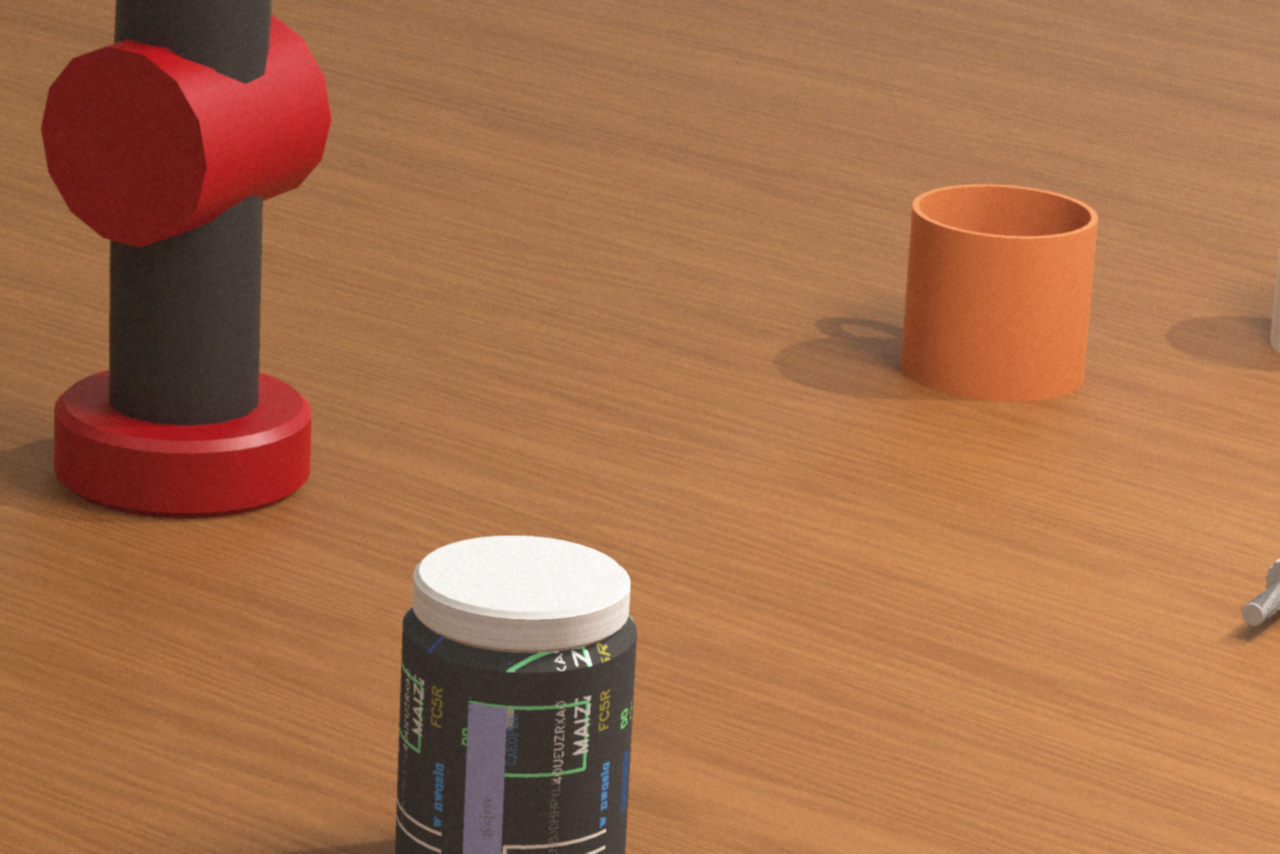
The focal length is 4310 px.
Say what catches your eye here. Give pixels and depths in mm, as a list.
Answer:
- mug (998,292): 2014 mm

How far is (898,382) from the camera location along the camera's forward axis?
2.051 m

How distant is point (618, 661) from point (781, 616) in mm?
302

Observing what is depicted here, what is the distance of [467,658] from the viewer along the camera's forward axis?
145.4 cm

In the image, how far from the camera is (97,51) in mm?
1785

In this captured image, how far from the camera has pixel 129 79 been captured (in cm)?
178.1

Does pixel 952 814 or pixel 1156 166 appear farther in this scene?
pixel 1156 166

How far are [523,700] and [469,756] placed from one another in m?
0.029

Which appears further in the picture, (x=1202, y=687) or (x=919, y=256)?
(x=919, y=256)

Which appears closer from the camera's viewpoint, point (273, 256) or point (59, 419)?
point (59, 419)

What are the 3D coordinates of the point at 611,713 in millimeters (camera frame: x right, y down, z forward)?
(-10, 98, 1473)

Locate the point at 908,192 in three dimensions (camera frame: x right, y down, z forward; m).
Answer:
(0.147, -0.128, 2.356)

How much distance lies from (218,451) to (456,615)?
1.288ft

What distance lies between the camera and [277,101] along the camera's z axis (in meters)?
1.815

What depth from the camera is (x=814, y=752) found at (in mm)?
1635

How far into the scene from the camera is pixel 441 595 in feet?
4.785

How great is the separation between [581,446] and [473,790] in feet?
1.616

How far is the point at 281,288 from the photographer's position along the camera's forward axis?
214.1 cm
